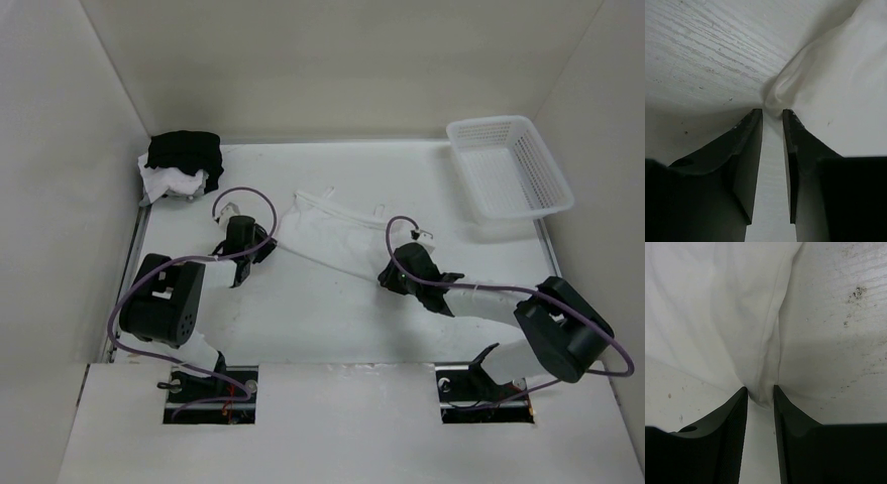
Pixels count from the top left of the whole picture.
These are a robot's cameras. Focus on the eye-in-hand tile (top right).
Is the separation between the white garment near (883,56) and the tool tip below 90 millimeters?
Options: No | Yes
No
